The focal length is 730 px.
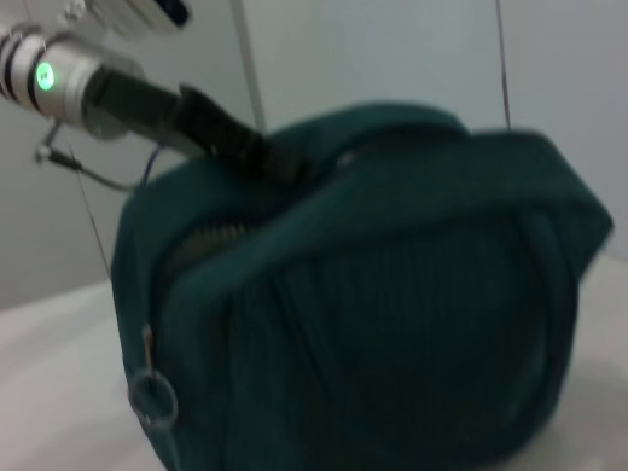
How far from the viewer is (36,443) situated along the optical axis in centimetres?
52.4

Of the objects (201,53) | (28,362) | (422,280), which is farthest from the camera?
(201,53)

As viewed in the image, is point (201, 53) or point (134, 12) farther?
point (201, 53)

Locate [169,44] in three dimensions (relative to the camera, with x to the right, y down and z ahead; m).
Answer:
(-0.285, -0.379, 1.446)

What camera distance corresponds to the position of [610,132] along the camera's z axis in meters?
0.582

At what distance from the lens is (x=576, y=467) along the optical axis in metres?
0.402

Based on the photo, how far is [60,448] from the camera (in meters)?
0.515

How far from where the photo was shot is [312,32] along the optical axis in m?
1.048

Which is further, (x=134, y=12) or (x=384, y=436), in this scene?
(x=134, y=12)

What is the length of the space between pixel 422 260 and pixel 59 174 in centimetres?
128.6

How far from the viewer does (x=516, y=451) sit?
397 millimetres

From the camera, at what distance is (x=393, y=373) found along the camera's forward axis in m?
0.347

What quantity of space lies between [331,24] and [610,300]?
580mm

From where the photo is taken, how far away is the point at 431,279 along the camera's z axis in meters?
0.338

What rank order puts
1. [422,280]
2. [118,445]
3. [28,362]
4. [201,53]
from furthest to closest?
[201,53] > [28,362] > [118,445] > [422,280]

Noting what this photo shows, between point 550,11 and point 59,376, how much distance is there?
502mm

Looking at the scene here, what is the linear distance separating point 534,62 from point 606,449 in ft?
1.156

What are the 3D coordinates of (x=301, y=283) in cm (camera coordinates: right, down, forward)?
(-0.6, 2.1, 32.3)

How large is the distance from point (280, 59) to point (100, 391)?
856mm

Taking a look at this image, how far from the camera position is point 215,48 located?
4.810 ft

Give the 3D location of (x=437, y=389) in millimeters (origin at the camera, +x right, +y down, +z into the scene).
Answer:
(60, 74, 356)

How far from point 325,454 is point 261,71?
1169 mm
